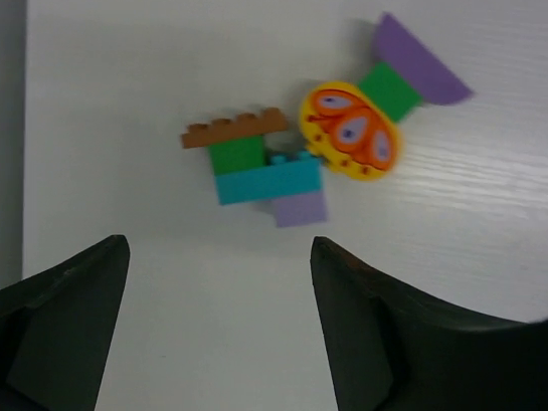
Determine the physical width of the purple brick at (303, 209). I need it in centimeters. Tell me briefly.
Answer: Edge to edge, the purple brick at (303, 209) spans 1.8 cm.
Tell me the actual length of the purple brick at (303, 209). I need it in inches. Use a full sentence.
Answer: In the real world, the longest dimension of the purple brick at (303, 209) is about 1.2 in.
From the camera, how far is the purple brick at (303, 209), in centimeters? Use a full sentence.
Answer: The distance from the camera to the purple brick at (303, 209) is 23.3 cm.
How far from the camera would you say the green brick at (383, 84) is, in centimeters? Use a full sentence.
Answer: Along the camera's viewing axis, the green brick at (383, 84) is 21.1 cm out.
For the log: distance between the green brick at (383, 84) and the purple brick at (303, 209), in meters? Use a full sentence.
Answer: A string stretched from the green brick at (383, 84) to the purple brick at (303, 209) would measure 0.082 m.
